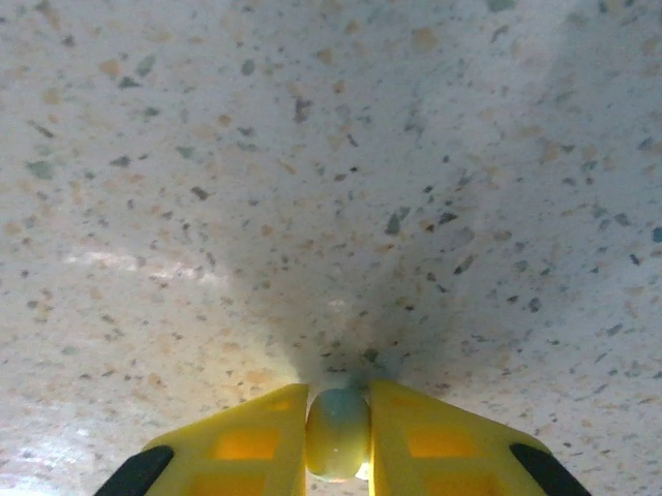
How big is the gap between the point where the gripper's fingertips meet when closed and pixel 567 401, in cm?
5.4

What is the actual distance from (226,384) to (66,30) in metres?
0.07

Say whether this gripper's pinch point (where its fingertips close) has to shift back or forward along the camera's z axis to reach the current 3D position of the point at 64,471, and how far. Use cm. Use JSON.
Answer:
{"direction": "forward", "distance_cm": 2.1}

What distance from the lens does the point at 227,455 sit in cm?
7.1

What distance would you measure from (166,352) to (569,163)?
0.09m

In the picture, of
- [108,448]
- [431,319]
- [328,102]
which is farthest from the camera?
[108,448]

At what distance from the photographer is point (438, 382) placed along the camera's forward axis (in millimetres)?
92

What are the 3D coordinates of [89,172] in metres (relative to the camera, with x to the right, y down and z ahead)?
(-0.042, -0.014, 0.069)

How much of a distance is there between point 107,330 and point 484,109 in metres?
0.09

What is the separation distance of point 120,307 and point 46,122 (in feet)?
0.12

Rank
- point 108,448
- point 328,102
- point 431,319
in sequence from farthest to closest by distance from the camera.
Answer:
point 108,448, point 431,319, point 328,102

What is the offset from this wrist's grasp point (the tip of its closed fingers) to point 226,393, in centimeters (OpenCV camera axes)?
(-2.7, -0.1, 0.3)

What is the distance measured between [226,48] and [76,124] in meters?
0.03

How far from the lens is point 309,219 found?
0.07 m

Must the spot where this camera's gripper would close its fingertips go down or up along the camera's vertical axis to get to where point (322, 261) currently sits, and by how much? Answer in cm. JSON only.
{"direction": "up", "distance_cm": 3.3}

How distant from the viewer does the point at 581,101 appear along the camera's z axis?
0.06 meters

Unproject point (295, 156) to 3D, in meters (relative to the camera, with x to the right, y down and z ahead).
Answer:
(-0.006, -0.016, 0.067)

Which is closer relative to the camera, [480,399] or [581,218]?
[581,218]

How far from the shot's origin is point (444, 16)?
0.06 meters

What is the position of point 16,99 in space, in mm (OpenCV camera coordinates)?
(-50, -24, 64)

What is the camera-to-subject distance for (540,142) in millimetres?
65

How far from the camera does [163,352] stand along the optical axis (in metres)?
0.09

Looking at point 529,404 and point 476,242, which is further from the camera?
point 529,404

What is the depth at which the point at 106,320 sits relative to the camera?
0.281 ft

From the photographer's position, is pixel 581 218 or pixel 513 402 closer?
pixel 581 218

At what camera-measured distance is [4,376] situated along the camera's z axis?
9.5 centimetres
